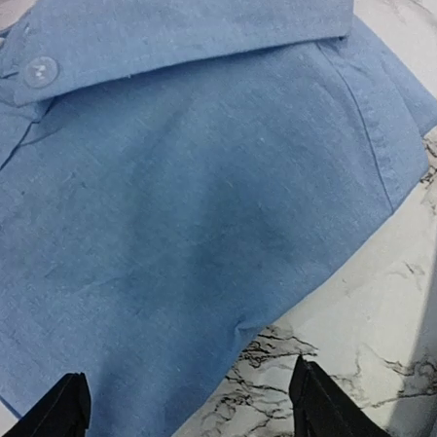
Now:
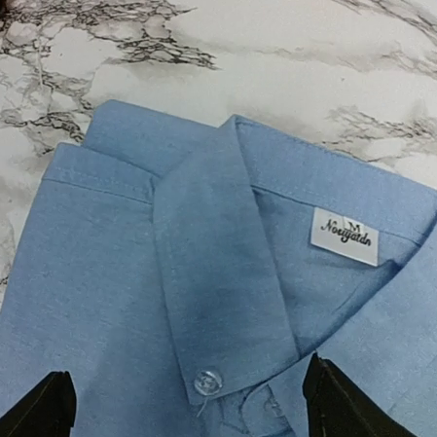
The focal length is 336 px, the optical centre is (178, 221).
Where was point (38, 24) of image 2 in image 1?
out of view
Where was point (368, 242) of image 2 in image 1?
moved
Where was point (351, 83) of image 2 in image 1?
out of view
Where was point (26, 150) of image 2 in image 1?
out of view
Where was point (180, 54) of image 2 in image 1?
out of view
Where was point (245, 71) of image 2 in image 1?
[17, 8]
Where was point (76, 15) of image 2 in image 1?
out of view
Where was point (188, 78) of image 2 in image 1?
out of view
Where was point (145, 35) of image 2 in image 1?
out of view
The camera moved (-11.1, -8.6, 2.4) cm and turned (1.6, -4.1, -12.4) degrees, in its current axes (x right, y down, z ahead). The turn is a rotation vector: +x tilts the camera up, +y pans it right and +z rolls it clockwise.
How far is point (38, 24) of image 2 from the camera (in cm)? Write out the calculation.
Match in image 1: out of view, so can't triangulate
Estimated depth ≈ 22.1 cm
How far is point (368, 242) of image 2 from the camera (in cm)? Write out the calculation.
Match in image 1: it moved, so can't triangulate
Estimated depth ≈ 12.9 cm
